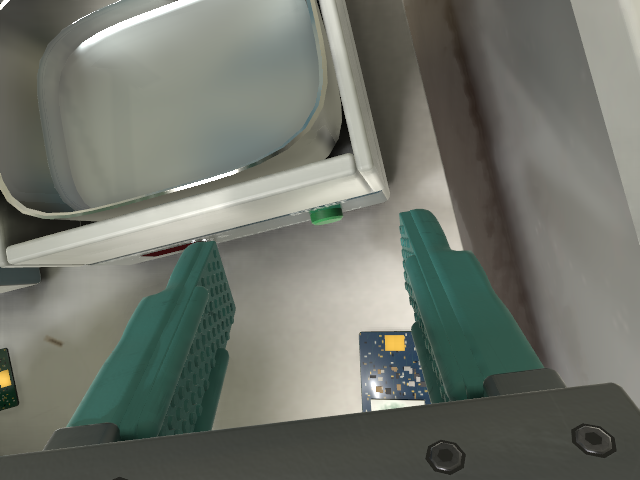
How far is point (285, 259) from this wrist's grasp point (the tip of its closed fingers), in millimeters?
108

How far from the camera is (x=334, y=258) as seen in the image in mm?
253

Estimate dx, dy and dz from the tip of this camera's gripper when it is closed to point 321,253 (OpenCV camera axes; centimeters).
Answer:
(0.3, 0.0, 10.2)

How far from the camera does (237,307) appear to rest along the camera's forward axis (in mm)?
265

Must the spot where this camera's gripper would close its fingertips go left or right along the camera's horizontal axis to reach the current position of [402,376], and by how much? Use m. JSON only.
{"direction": "right", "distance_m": 0.046}

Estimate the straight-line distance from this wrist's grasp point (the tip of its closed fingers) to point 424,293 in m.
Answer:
0.06

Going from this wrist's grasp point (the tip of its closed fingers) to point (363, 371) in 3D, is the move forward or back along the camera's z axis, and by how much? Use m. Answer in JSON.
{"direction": "forward", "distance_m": 0.093}

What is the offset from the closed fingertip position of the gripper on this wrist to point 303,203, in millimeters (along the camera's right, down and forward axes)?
(-5, -23, 40)

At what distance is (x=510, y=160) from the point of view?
268mm

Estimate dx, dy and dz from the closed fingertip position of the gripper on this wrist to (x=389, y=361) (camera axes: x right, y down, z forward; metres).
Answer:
(0.039, 0.057, 0.090)

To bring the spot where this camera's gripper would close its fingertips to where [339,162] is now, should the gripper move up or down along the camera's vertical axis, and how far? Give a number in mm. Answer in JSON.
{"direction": "up", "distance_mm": 34}

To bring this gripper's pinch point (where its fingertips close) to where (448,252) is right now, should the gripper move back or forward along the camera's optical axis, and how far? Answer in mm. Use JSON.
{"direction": "back", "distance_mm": 37}

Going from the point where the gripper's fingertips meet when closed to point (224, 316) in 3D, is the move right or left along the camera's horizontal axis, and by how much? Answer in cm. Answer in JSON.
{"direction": "left", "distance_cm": 2.8}

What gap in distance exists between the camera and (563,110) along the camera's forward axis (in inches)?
6.64

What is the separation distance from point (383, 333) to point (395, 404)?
1.44 inches

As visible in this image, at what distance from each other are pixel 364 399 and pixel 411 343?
1.55 inches

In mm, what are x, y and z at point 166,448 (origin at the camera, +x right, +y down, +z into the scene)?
(-22, 30, 65)

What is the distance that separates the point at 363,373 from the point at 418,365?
0.096 feet

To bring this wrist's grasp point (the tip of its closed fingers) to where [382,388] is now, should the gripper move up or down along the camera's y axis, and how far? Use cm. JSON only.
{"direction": "down", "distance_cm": 7.1}

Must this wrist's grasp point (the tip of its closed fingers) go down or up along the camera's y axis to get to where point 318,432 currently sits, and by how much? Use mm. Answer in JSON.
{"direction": "down", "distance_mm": 19}
